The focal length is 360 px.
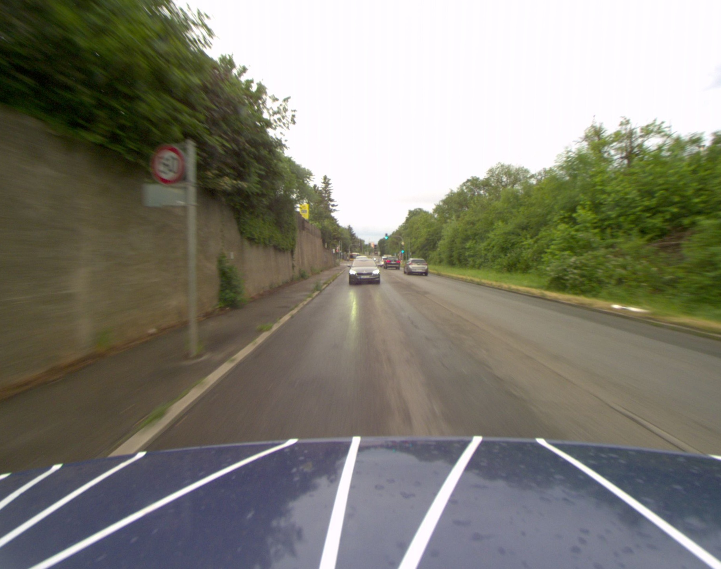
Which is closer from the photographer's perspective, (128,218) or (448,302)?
(128,218)

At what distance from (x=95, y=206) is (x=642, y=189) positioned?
21.1 metres

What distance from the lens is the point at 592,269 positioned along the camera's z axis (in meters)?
14.1

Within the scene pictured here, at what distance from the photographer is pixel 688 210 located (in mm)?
15578

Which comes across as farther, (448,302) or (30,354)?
(448,302)

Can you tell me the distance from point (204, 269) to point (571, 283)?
13.7m

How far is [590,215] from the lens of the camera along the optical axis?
51.2 ft

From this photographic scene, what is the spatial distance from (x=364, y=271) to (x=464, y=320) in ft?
37.7

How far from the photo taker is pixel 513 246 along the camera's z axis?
25910 millimetres

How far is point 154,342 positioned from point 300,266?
17.3 meters

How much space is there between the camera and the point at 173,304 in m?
7.76

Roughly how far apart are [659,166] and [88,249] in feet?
66.4

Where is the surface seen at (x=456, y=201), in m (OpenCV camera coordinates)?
(16.27, -14.04, 59.78)

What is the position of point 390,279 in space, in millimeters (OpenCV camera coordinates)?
(1942, -355, 23016)

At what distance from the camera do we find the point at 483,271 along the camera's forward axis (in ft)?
91.2

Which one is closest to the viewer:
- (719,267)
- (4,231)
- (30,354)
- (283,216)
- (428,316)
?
(4,231)

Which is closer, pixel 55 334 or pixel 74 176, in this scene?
pixel 55 334

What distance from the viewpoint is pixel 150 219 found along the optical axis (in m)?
7.03

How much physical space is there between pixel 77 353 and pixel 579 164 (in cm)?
2210

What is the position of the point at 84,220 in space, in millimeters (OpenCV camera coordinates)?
(-4177, -975, 5325)

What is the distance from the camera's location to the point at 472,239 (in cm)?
3505

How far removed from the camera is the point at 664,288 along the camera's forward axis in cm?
1122

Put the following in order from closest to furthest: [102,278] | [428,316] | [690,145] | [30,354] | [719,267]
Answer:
[30,354]
[102,278]
[428,316]
[719,267]
[690,145]
